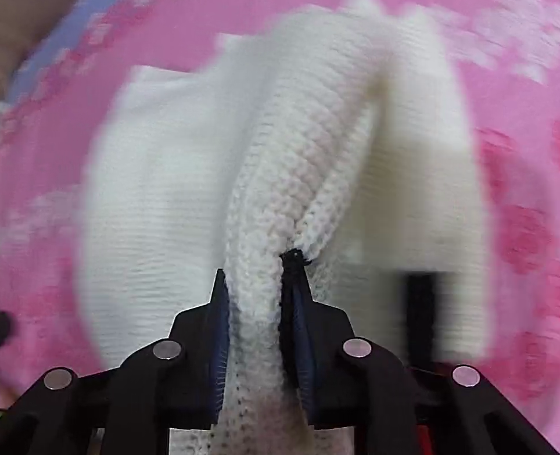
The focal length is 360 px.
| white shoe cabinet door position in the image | no white shoe cabinet door in this image |
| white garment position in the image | (275, 173) |
